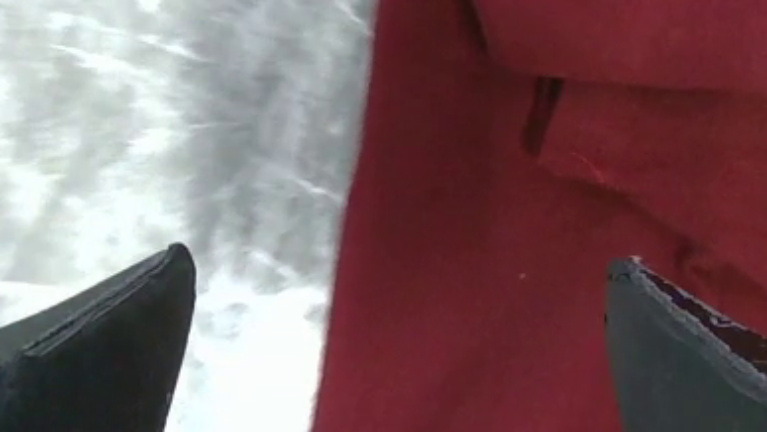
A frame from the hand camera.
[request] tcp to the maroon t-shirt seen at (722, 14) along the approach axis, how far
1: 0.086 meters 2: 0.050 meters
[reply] 1
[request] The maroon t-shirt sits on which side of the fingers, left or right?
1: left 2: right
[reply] 2
